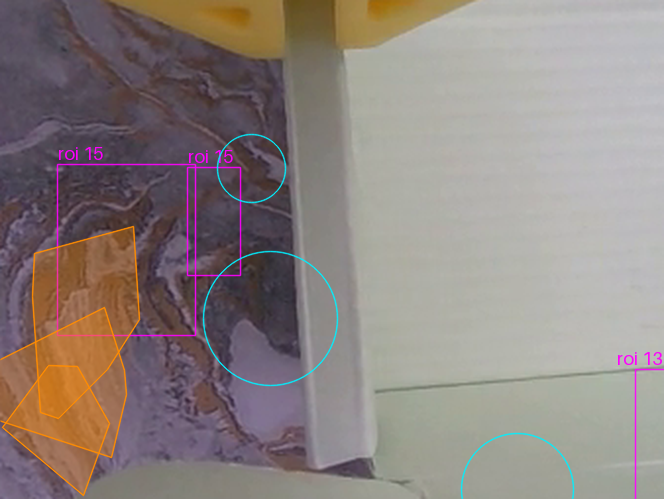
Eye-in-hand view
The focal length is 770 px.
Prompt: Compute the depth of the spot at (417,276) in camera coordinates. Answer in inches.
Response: 5.3 inches

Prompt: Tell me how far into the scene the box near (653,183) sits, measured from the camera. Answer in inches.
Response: 5.4 inches

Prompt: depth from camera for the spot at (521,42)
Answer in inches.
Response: 5.3 inches

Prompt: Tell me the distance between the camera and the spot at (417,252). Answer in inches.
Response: 5.3 inches

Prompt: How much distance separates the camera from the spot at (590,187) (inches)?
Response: 5.4 inches

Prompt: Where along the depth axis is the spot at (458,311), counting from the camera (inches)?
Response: 5.3 inches

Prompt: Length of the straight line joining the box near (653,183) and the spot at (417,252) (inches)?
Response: 1.7 inches

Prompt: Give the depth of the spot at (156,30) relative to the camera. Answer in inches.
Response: 5.0 inches

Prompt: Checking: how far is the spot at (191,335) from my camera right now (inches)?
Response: 5.1 inches

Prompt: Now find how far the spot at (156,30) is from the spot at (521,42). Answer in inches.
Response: 2.4 inches

